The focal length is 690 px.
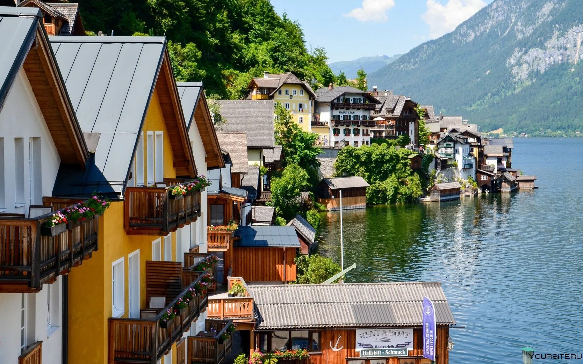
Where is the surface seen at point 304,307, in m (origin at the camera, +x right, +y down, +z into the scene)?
(0.54, 5.33, 29.45)

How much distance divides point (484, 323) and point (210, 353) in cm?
2556

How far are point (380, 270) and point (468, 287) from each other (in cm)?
719

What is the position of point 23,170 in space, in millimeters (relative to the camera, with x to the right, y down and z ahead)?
(-4232, -185, 10965)

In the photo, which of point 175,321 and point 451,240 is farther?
point 451,240

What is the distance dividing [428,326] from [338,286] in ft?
15.3

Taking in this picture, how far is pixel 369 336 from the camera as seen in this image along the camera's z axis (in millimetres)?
28950

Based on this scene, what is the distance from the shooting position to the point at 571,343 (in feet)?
126

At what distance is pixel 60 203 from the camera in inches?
467

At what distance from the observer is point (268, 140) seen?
217 feet

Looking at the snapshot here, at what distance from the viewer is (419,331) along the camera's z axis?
29046mm

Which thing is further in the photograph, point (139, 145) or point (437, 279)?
point (437, 279)

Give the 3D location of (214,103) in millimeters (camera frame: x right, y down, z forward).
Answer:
(-6583, -6701, 59313)

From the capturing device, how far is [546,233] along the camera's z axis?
74.6 meters

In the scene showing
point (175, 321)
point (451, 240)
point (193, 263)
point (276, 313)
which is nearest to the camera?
point (175, 321)

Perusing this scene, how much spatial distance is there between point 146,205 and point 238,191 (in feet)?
68.4

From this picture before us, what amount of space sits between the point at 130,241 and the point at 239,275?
76.6ft

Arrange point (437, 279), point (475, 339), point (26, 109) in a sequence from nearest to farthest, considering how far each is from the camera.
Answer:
point (26, 109)
point (475, 339)
point (437, 279)

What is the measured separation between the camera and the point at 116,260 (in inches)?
542

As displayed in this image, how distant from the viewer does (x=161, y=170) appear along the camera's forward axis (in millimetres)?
17481

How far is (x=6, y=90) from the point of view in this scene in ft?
30.3

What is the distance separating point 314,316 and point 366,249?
116 ft

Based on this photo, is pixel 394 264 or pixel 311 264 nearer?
pixel 311 264
